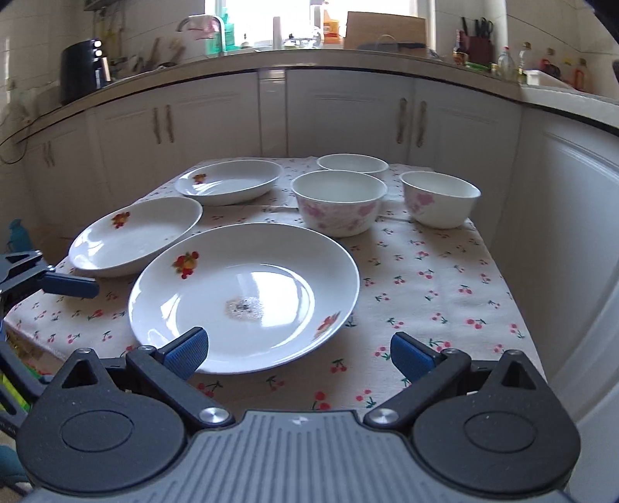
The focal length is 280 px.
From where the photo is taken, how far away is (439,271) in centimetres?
27.1

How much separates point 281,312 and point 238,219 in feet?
0.654

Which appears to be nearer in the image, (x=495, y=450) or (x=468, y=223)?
(x=495, y=450)

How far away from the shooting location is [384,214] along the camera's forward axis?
0.382 metres

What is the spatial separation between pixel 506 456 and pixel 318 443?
0.038 meters

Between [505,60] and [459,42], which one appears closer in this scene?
[505,60]

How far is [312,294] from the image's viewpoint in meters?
0.238

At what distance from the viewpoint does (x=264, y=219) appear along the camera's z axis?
1.238ft

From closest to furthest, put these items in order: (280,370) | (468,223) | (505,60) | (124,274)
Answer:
(280,370), (124,274), (468,223), (505,60)

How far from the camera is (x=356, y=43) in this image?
935 mm

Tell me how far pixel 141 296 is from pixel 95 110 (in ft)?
3.913

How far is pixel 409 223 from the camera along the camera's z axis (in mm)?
359

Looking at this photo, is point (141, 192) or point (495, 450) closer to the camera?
point (495, 450)

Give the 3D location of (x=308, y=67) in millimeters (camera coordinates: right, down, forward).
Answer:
(27, -585, 710)

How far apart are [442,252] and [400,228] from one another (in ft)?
0.227

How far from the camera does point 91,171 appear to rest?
3.405ft

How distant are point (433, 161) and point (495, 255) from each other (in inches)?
16.53

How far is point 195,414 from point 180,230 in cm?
34.1

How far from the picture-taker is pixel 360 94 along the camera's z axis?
0.734 metres

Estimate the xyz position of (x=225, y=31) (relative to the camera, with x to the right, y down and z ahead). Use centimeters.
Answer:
(-36.6, -116.1, 104.4)

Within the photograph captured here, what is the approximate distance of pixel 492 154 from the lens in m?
0.729

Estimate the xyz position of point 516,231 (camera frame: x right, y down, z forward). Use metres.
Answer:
(0.697, -0.109, 0.731)

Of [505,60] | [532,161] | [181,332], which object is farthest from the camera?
[505,60]
